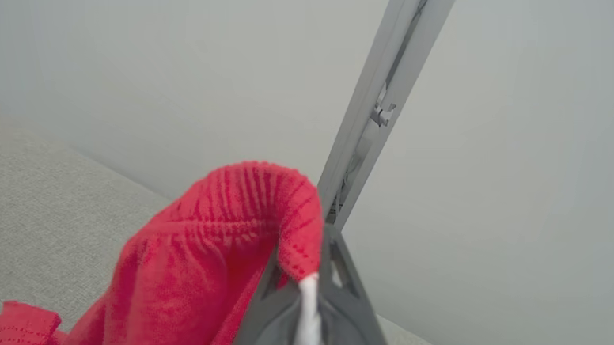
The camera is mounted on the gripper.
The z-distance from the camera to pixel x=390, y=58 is 55 centimeters.
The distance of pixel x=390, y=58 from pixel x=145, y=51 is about 44 centimeters.
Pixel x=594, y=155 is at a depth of 48 centimeters.
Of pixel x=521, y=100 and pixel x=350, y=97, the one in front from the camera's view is pixel x=521, y=100.
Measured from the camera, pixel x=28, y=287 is 29 centimeters away.
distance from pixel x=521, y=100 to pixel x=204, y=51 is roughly 48 centimeters
